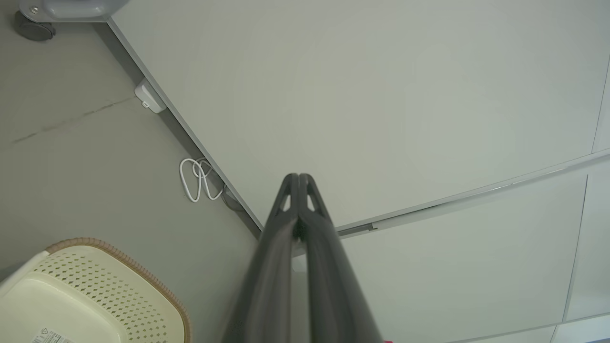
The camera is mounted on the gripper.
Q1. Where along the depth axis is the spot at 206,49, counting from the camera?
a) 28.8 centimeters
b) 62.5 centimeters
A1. b

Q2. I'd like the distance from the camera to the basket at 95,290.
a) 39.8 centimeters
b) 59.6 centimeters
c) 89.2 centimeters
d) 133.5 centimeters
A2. a

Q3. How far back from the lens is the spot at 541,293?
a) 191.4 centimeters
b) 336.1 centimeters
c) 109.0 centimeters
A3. c

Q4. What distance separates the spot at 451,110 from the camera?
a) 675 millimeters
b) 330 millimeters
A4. a

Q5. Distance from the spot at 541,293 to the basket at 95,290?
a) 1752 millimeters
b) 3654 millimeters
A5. a

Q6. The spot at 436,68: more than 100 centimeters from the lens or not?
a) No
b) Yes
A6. a

